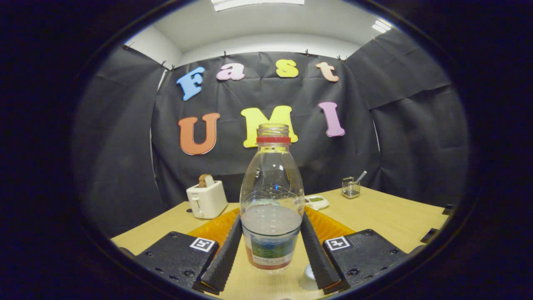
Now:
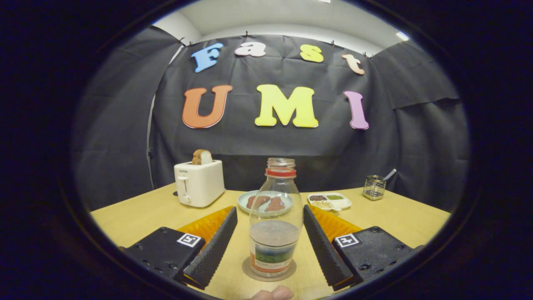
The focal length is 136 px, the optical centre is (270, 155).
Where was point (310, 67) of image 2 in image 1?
[286, 84]
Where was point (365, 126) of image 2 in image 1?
[341, 132]
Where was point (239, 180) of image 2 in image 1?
[238, 194]
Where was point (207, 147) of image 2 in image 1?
[208, 170]
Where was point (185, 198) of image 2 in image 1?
[199, 213]
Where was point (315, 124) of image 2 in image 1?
[295, 139]
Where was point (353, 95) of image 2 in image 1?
[328, 105]
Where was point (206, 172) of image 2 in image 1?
[212, 192]
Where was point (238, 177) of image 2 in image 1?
[236, 191]
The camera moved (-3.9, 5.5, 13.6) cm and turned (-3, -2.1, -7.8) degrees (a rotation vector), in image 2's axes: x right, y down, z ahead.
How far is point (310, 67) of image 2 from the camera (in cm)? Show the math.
In image 1: (286, 84)
Lens distortion: too large to triangulate
Depth ≈ 68.7 cm
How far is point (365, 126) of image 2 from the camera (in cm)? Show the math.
In image 1: (341, 132)
Lens distortion: too large to triangulate
Depth ≈ 67.7 cm
